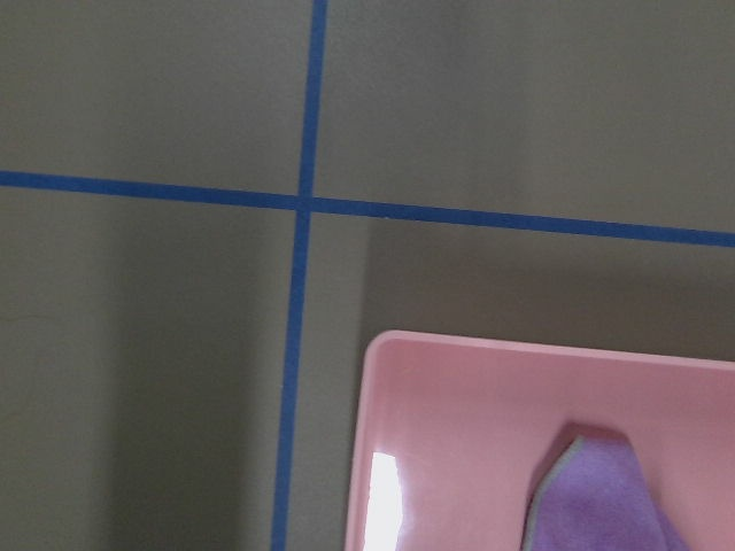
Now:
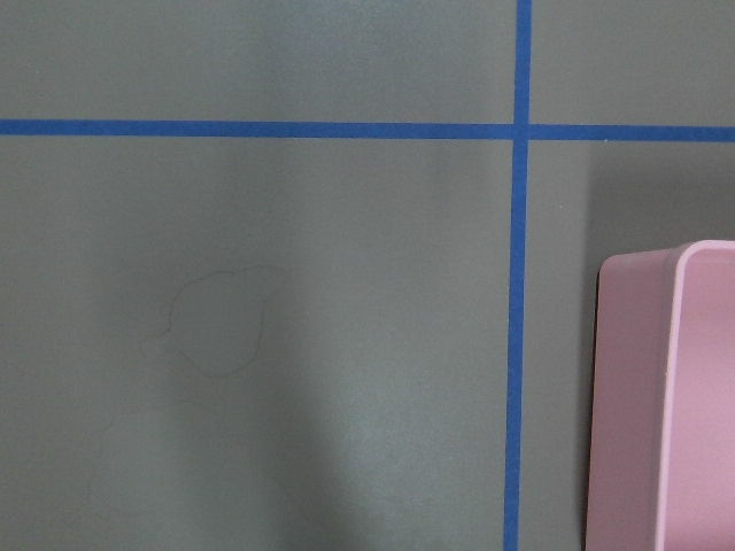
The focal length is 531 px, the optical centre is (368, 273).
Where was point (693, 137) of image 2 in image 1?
[472, 220]
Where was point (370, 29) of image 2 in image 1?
[164, 97]
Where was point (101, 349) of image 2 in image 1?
out of view
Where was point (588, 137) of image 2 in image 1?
[370, 213]
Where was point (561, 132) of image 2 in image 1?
[343, 207]
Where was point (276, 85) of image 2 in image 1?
[68, 143]
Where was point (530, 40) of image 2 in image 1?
[318, 118]
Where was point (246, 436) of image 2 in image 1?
[10, 486]
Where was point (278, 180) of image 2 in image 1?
[62, 234]
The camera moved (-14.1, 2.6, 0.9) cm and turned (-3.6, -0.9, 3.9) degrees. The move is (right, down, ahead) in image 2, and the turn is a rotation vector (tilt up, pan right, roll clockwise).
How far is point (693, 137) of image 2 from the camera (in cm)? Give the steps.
Match in image 1: (472, 220)
Lens distortion: small
Without the rotation = (472, 220) rotated by (3.6, 0.9, -3.9) degrees = (477, 178)
Parallax in x = 477 - 693 = -216 px
Pixels from centre = 477 - 368 = 109 px
Depth = (focal length * move right - pixels from centre * move ahead) / parallax = (531 * (-14.1) - 109 * 0.9) / (-216) = (-7487.1 - 98.1) / (-216) = -7585.2 / (-216) = 35.1 cm
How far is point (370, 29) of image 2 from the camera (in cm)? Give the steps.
Match in image 1: (164, 97)
Lens distortion: small
Without the rotation = (164, 97) rotated by (3.6, 0.9, -3.9) degrees = (156, 75)
Parallax in x = 156 - 370 = -214 px
Pixels from centre = 156 - 368 = -212 px
Depth = (focal length * move right - pixels from centre * move ahead) / parallax = (531 * (-14.1) - (-212) * 0.9) / (-214) = (-7487.1 - (-190.8)) / (-214) = -7296.3 / (-214) = 34.1 cm
